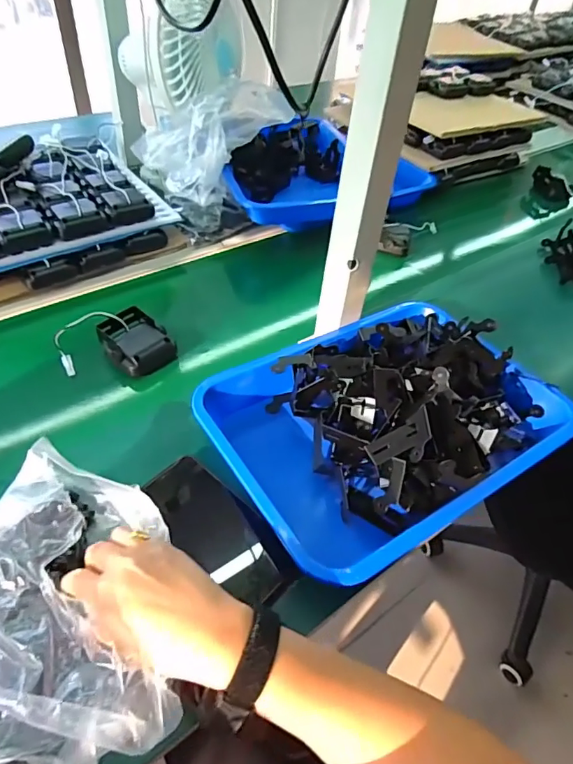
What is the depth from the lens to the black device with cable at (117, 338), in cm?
61.0
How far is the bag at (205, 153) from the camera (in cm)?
77.5
